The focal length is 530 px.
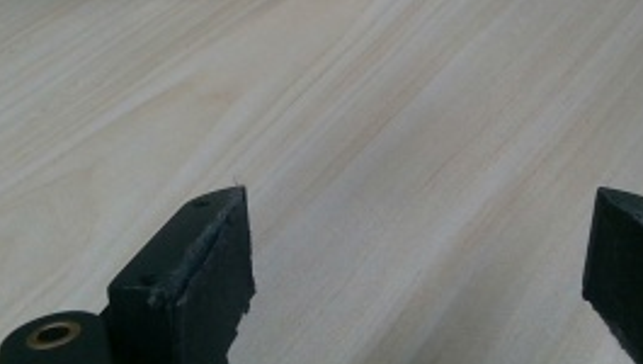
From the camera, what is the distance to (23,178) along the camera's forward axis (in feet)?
0.596

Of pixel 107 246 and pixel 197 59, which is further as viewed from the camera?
pixel 197 59

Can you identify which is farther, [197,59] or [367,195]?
[197,59]

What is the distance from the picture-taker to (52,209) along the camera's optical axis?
17.5 centimetres

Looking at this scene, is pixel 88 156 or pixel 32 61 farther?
pixel 32 61

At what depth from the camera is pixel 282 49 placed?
20.2 cm

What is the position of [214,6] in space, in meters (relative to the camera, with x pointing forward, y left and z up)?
(0.216, 0.042, 0.070)

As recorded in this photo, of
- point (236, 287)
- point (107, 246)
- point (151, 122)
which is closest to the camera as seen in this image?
point (236, 287)

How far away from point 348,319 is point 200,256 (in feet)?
0.265

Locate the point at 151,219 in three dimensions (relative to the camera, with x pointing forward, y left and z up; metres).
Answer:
(0.170, 0.053, -0.012)

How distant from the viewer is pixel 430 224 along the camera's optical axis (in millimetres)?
163

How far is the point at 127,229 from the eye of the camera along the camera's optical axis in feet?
0.556

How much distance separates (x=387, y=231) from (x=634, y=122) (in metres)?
0.098

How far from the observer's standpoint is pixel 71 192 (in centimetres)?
17.8

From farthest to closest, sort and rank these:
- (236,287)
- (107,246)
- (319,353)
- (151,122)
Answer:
(151,122) > (107,246) > (319,353) > (236,287)

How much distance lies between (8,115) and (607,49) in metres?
0.220

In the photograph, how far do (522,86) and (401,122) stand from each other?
48 mm

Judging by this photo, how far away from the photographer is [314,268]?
0.520ft

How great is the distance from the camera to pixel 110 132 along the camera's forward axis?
7.42 inches

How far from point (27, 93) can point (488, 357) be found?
7.11 inches

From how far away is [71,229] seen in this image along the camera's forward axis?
171 mm

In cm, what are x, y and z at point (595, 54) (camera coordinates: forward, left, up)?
(19.2, -10.5, 4.9)

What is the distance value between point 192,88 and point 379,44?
0.071 m
